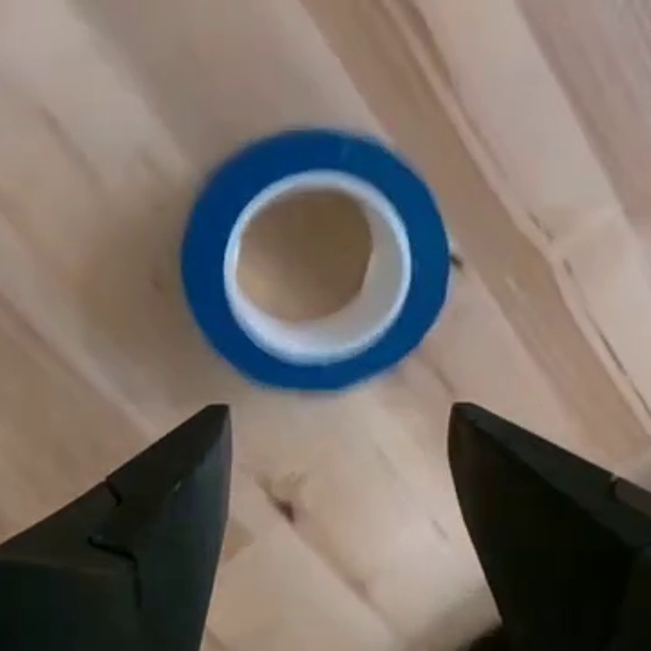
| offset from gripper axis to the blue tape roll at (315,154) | 6 millimetres left, then 46 millimetres up |
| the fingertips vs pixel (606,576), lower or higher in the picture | higher |
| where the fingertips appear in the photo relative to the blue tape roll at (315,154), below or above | below |
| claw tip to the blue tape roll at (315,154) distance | 57 millimetres |
